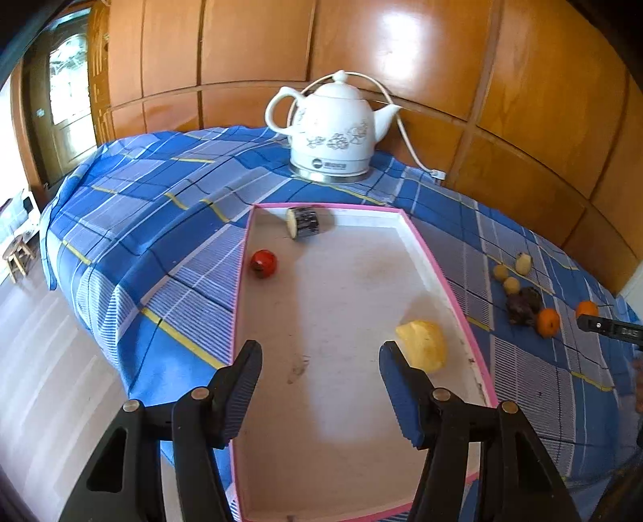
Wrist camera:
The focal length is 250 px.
Which of the two, the pink-rimmed tray seen at (439, 278) or the white kettle seen at (332, 133), is further from the camera? -> white kettle
Which sits further from the lens, point (425, 192) or point (173, 108)? -> point (173, 108)
Find the distance between point (320, 366) and the camera. (in millimeters) Just the number. -> 181
For my depth test, please say which of point (242, 187) and point (371, 81) is the farther object. -> point (371, 81)
Give the 3D distance separating the pink-rimmed tray seen at (439, 278) and the white kettle seen at (332, 133). (in millimeters) Just the number. -> 273
